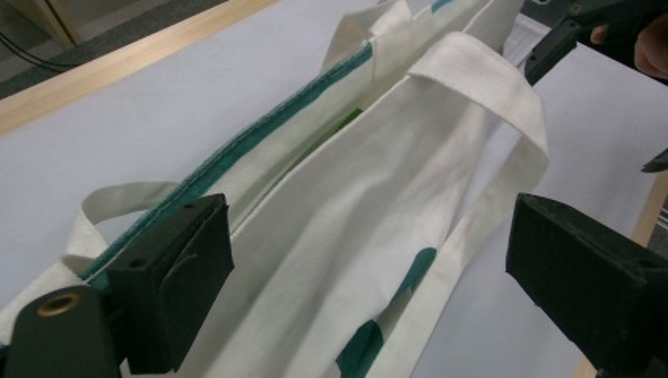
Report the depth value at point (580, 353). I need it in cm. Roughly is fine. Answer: Roughly 27 centimetres.
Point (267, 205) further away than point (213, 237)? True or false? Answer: True.
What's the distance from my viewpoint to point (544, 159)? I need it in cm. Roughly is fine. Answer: Roughly 18 centimetres.
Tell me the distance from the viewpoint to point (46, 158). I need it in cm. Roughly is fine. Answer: Roughly 31 centimetres.
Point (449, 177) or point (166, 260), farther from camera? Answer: Point (449, 177).
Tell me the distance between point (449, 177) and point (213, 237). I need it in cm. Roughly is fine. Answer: Roughly 19 centimetres.
